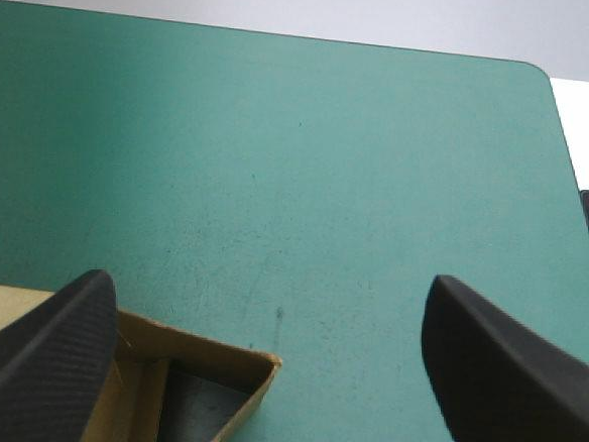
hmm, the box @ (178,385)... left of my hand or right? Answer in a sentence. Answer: To reach the box @ (178,385), the hand has to go left.
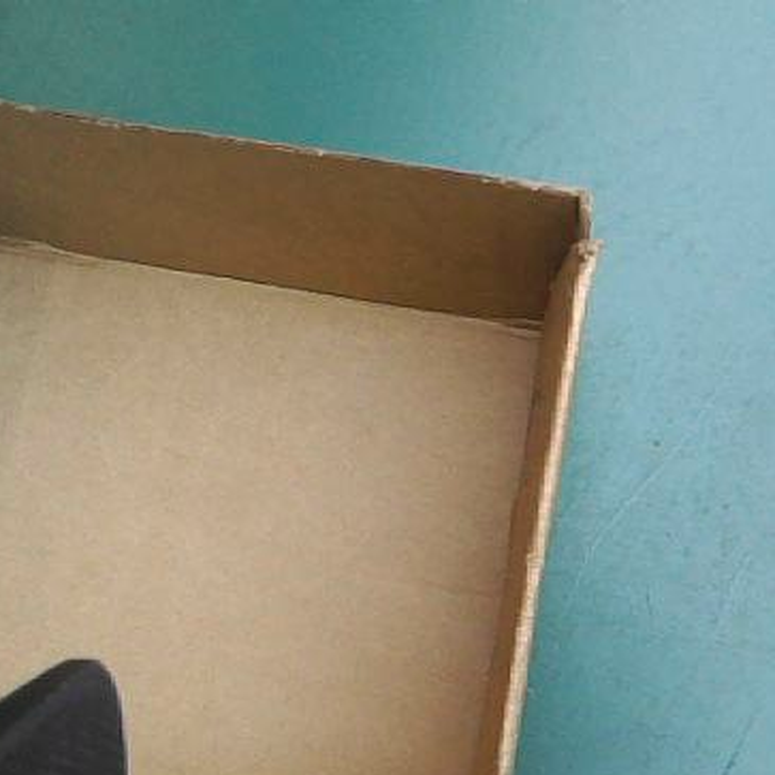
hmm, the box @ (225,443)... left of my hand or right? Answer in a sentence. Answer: To reach the box @ (225,443), the hand has to go left.
